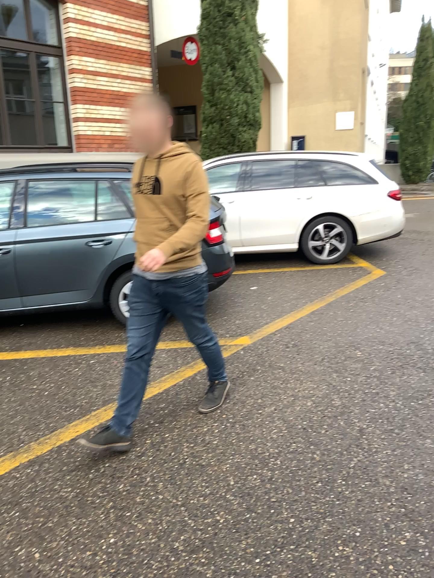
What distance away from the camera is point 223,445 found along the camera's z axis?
2672 mm

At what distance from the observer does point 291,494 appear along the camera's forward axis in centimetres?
228

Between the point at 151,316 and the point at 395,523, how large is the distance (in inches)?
60.4

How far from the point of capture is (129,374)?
2.63 m

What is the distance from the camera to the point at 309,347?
12.7 ft

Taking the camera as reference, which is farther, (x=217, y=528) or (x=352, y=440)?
(x=352, y=440)

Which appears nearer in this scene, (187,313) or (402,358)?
(187,313)

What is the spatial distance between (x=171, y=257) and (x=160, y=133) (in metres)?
0.63

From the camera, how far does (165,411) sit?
3021 mm

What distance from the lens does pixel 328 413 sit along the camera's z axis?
2.94 meters

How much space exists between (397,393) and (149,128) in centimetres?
225

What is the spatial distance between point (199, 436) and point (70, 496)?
772mm

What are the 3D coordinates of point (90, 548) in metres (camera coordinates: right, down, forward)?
(-0.52, 1.11, 2.00)

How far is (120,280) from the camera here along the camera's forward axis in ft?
14.0

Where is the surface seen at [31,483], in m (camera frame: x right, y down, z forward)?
(-0.92, 1.00, 2.39)

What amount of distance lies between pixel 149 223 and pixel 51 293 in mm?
2067

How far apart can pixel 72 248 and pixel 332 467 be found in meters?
2.78

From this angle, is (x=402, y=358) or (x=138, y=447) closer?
(x=138, y=447)

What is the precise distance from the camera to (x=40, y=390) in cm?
332

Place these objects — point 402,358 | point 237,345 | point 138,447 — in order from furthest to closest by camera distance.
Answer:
point 237,345, point 402,358, point 138,447

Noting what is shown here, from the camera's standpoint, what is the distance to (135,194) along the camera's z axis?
2553mm

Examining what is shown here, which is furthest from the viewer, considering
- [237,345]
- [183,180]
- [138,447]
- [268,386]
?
[237,345]

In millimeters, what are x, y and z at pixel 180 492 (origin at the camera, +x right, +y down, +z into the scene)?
(-169, 1010, 2314)
